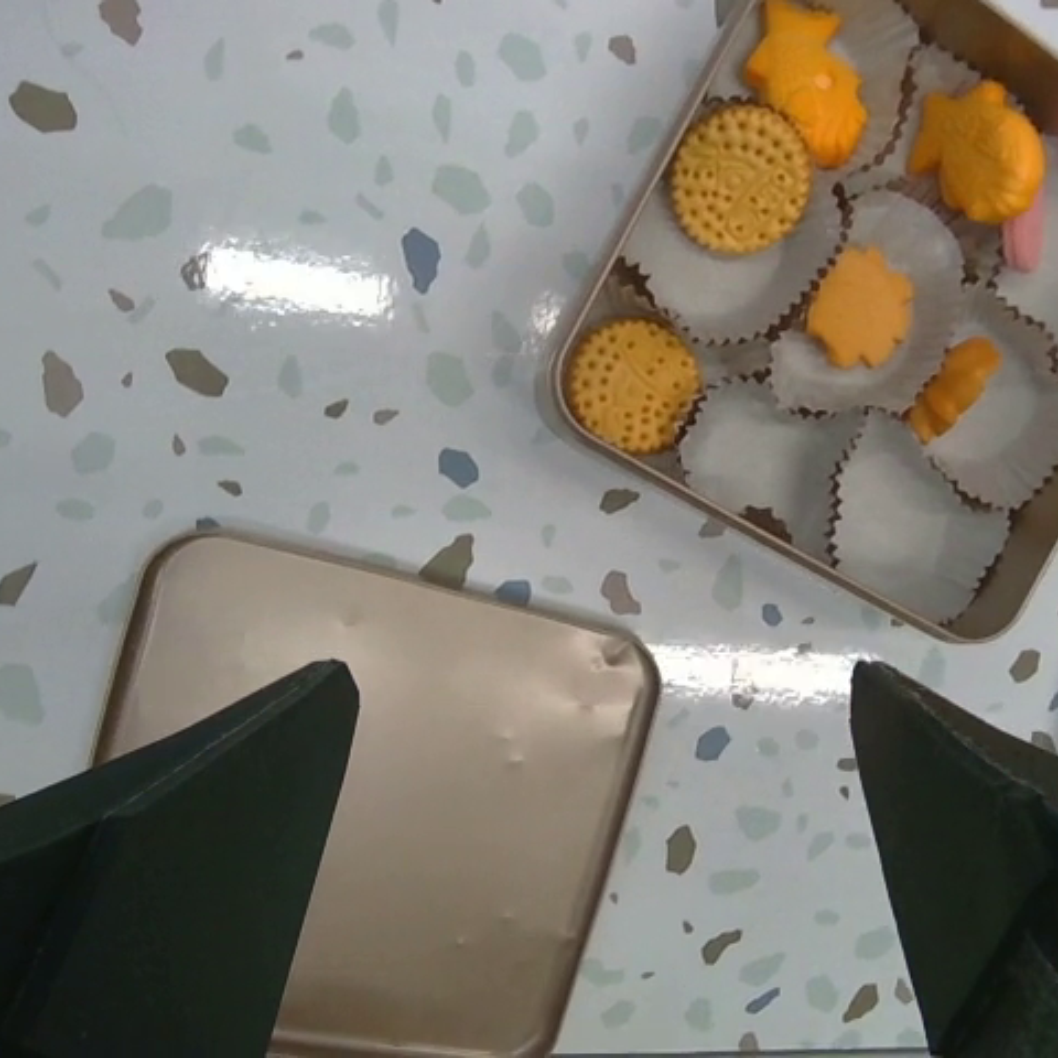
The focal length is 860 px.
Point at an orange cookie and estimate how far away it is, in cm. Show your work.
Position in the image: (635, 375)
Endpoints: (602, 439), (660, 325)
Apparent size = √((660 − 602)² + (439 − 325)²) = 128 px
True size ≈ 4.5 cm
Depth = focal length × true size ÷ apparent size = 860 × 4.5 ÷ 128 = 30.2 cm
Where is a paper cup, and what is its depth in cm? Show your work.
Position in the image: (904, 534)
Endpoints: (835, 479), (991, 565)
Apparent size = √((991 − 835)² + (565 − 479)²) = 178 px
True size ≈ 6.8 cm
Depth = focal length × true size ÷ apparent size = 860 × 6.8 ÷ 178 = 32.9 cm
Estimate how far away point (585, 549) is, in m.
0.323
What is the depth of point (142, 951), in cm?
8.5
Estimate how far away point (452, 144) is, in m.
0.295
